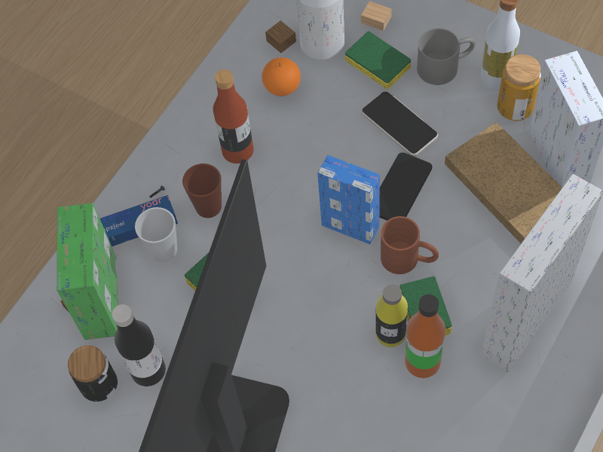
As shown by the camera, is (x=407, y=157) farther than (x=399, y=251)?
Yes

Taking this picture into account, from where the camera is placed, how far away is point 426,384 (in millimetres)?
1873

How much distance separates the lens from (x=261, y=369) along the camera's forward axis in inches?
74.86

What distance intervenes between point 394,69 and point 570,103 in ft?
1.334

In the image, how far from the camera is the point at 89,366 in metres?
1.811

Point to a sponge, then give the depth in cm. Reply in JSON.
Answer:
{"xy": [378, 59], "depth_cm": 216.8}

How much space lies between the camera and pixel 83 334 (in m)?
1.926

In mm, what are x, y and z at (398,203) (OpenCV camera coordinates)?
(175, -41, 2033)

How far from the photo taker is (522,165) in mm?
2033

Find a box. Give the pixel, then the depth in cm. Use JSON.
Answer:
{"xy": [567, 119], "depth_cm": 188.3}

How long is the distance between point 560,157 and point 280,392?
63.7 cm

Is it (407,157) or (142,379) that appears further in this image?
(407,157)

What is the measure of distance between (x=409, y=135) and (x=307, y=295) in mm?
374

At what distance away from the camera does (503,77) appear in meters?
2.035

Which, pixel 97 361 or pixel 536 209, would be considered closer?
pixel 97 361

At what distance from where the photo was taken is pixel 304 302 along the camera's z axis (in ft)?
6.422

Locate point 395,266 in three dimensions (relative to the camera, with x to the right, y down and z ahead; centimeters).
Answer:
(16.2, 7.0, 194.9)

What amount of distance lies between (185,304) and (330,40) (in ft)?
1.936

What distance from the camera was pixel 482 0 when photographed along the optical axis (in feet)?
10.410
